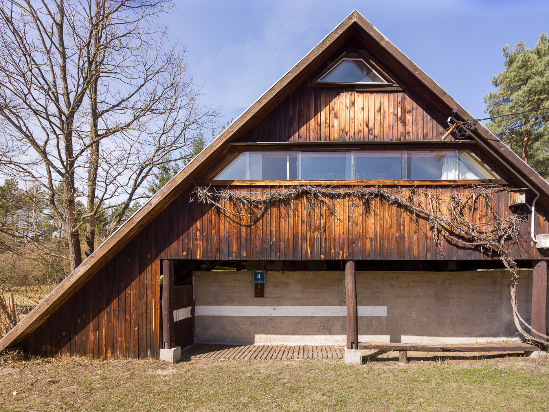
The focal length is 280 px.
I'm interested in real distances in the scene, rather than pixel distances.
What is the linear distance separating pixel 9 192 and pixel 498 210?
1478cm

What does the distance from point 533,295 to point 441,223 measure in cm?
295

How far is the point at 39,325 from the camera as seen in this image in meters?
7.43

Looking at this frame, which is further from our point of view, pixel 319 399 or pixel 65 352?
pixel 65 352

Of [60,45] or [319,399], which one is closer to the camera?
[319,399]

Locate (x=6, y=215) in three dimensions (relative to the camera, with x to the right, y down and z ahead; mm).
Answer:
(-8725, 299, 10693)

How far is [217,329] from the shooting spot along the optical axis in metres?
8.25

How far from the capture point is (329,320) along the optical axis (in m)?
7.67

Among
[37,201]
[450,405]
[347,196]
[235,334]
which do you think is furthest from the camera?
[37,201]

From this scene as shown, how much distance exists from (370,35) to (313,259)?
5497 millimetres

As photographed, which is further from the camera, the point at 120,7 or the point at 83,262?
the point at 120,7

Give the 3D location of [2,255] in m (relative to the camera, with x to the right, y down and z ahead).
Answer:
(-12.31, 2.29, 14.91)

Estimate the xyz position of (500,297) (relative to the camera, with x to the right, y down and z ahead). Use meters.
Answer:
(6.35, 2.55, 7.03)

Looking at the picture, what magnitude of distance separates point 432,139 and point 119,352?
30.1 ft

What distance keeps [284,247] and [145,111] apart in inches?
344

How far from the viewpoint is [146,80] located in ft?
39.1

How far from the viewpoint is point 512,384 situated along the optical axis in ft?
16.2

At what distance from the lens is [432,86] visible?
5997mm

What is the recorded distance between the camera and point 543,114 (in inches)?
548

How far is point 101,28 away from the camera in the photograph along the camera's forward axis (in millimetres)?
10957

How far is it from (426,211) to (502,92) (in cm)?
1665

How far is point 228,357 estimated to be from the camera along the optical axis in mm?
7178

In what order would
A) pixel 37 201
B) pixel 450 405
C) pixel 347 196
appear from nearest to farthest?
pixel 450 405 → pixel 347 196 → pixel 37 201
